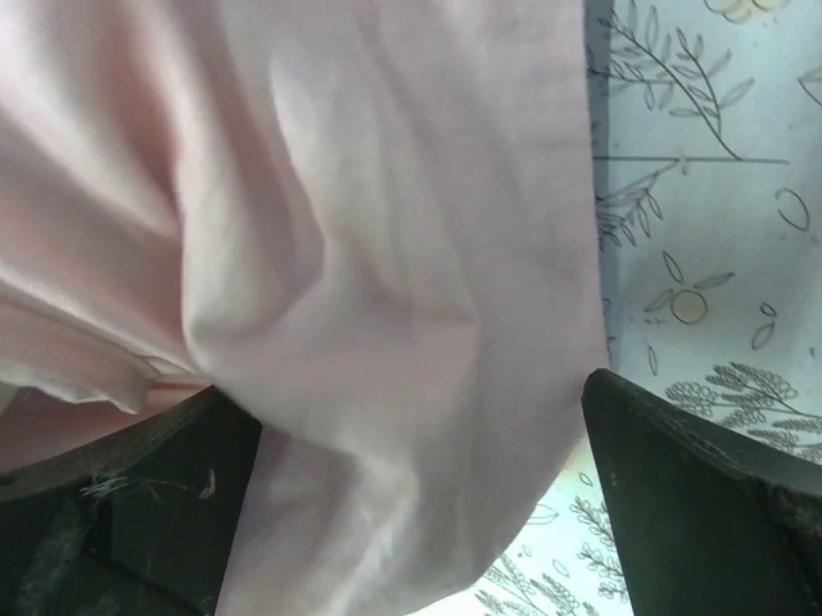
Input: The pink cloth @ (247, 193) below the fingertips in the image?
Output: no
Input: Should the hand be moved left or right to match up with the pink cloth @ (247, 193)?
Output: left
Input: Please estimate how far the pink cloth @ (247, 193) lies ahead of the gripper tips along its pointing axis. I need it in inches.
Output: 0.8 in
